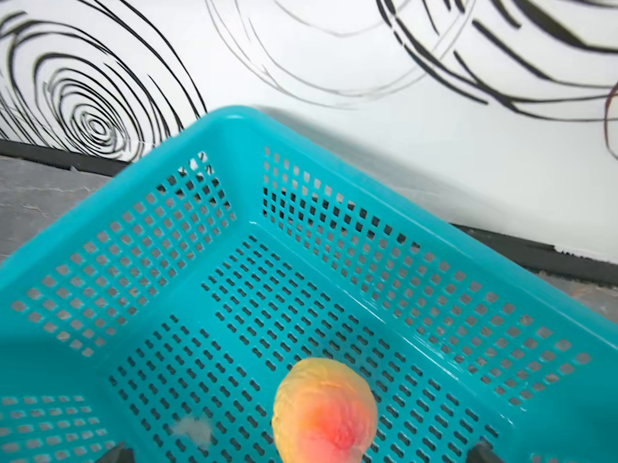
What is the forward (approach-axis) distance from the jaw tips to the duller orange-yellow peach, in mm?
67
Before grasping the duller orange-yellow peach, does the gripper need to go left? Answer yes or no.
no
